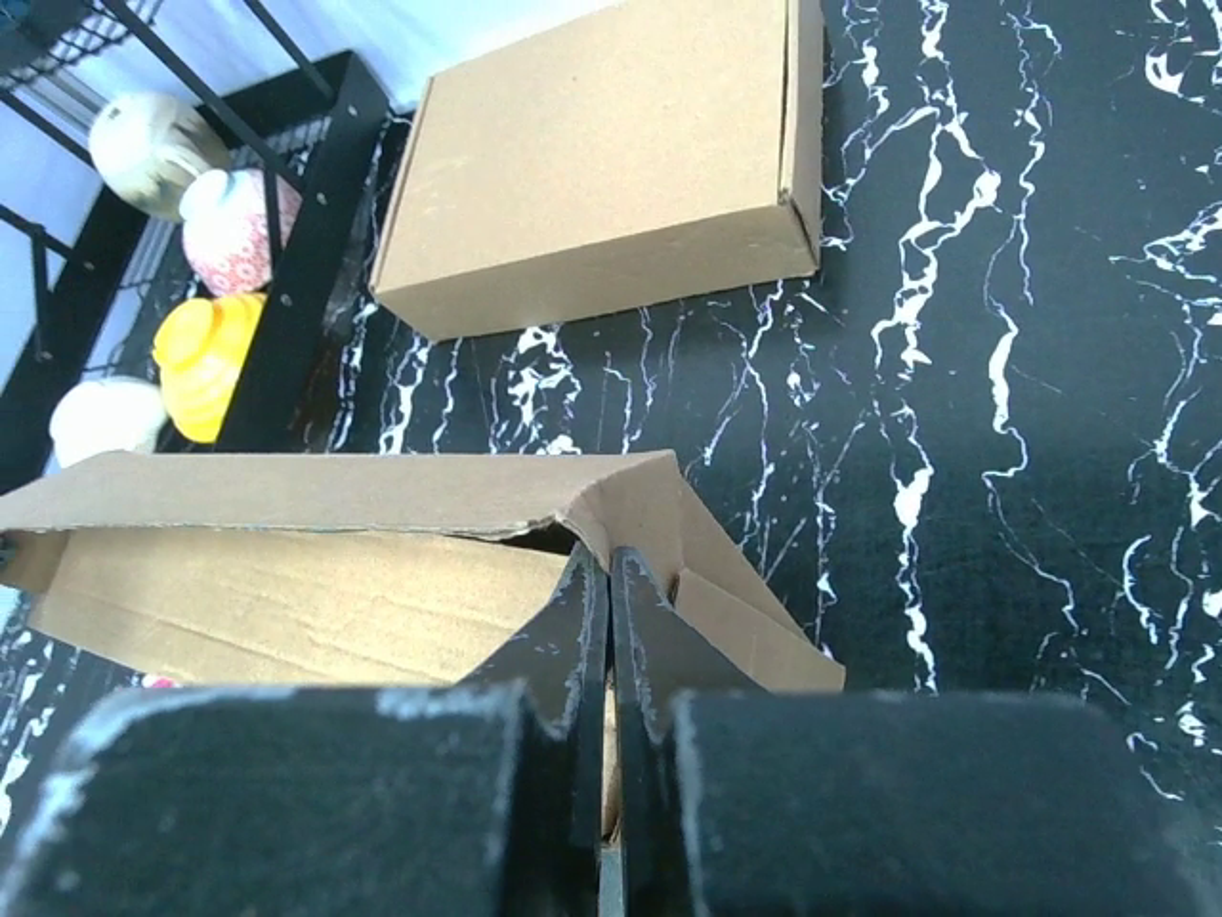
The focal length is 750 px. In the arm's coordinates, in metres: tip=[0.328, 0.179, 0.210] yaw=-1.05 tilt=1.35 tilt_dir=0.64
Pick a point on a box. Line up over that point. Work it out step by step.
Box: at (621, 161)
Where the gripper would land: (609, 564)
Offset right in the picture ~ -0.063 m
Offset up in the picture ~ 0.271 m
Picture right, in the arm's axes = (cos(yaw), sin(yaw)) = (cos(-1.05), sin(-1.05)) = (0.498, -0.867)
Picture up, in the arm's axes = (-sin(yaw), cos(yaw)) = (0.867, 0.498)
Move = offset right * picture right + offset up * picture up = -0.063 * (0.498, -0.867) + 0.271 * (0.867, 0.498) = (0.204, 0.190) m
New position = tip + move = (0.328, 0.179) + (0.204, 0.190) = (0.532, 0.369) m
Distance to move = sqrt(0.204**2 + 0.190**2) = 0.279 m
Lined up before moving (within 0.02 m)? 0.279 >= 0.02, so no
